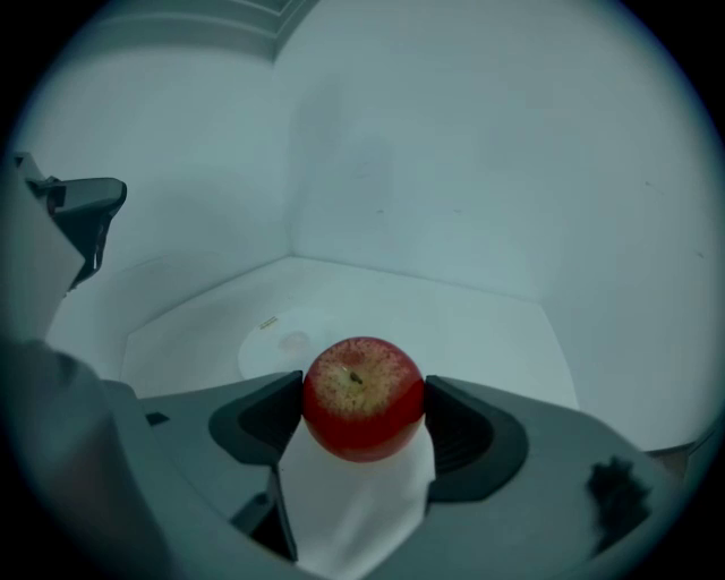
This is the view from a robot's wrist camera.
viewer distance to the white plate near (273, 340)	248 mm
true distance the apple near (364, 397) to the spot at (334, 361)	22 mm
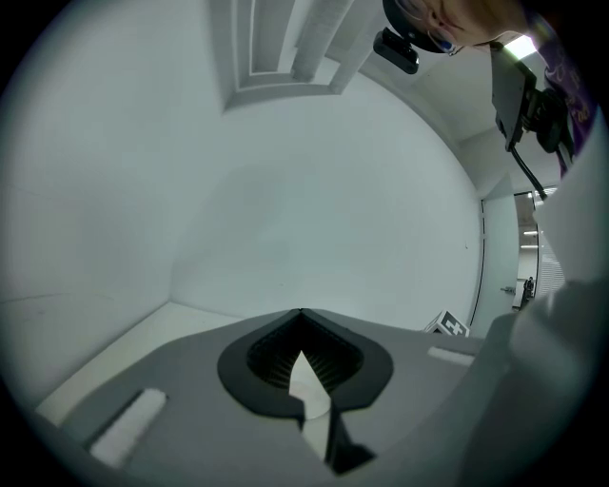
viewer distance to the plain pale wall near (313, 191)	558 mm
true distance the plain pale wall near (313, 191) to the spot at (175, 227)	545 mm
